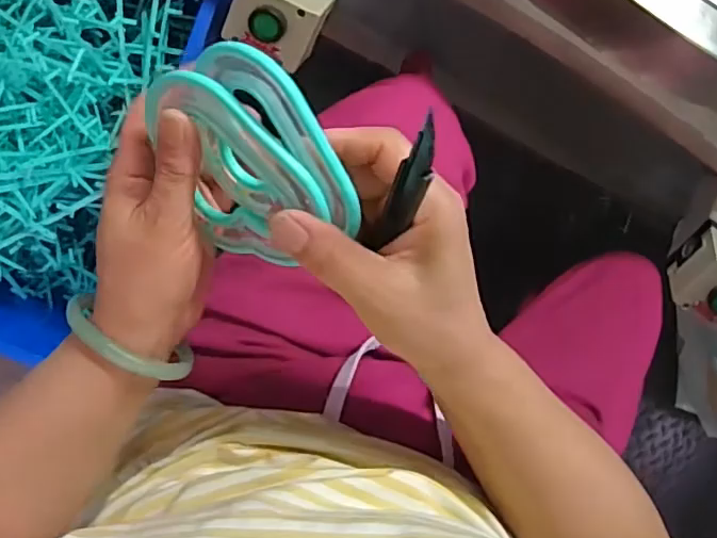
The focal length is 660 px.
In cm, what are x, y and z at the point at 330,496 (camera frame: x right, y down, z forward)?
(-1.0, 11.5, 31.9)

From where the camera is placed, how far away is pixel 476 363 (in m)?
0.316

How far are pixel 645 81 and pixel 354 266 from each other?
420mm

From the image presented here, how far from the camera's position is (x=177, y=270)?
31.3cm

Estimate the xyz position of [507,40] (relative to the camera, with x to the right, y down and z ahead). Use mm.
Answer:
(242, -343, 956)

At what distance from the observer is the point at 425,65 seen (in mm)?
648

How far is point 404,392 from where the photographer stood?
436 mm

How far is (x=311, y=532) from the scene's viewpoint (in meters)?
0.290

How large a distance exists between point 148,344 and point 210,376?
13.5 cm

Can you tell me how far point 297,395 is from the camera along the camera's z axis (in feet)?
1.403

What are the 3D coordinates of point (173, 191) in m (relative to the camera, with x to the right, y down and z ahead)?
(-0.087, -0.037, 0.298)

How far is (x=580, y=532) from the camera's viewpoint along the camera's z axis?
0.351 meters

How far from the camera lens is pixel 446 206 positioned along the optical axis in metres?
0.295

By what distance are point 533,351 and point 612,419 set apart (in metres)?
0.102

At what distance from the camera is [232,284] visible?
0.539m
